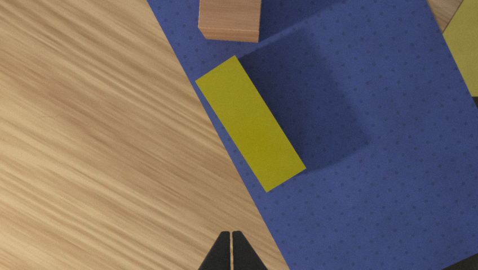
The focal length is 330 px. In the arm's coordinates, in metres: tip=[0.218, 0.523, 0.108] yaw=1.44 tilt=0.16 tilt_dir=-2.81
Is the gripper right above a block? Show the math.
Block: at (250, 124)
Going straight down, the gripper lands at: (243, 157)
Gap right in the image: about 0.008 m
Gap up in the image: about 0.036 m
Image right, in the arm's axes = (cos(yaw), sin(yaw)) = (cos(1.44), sin(1.44)) = (0.130, 0.991)
Image up, in the arm's axes = (-sin(yaw), cos(yaw)) = (-0.991, 0.130)
Move = gap right * image right + gap up * image up = 0.008 * (0.130, 0.991) + 0.036 * (-0.991, 0.130) = (-0.035, 0.013) m
Target = tip + move = (0.218, 0.523) + (-0.035, 0.013) = (0.183, 0.536) m
Distance to move = sqrt((-0.035)^2 + 0.013^2) = 0.037 m
Lined up (within 0.02 m)? 0.037 >= 0.02, so no
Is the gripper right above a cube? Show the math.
Cube: at (230, 19)
Going straight down, the gripper lands at: (243, 157)
Gap right in the image: about -0.007 m
Gap up in the image: about 0.125 m
Image right, in the arm's axes = (cos(yaw), sin(yaw)) = (cos(1.44), sin(1.44)) = (0.130, 0.991)
Image up, in the arm's axes = (-sin(yaw), cos(yaw)) = (-0.991, 0.130)
Move = gap right * image right + gap up * image up = -0.007 * (0.130, 0.991) + 0.125 * (-0.991, 0.130) = (-0.125, 0.009) m
Target = tip + move = (0.218, 0.523) + (-0.125, 0.009) = (0.093, 0.532) m
Distance to move = sqrt((-0.125)^2 + 0.009^2) = 0.125 m
Lined up (within 0.02 m)? 0.125 >= 0.02, so no
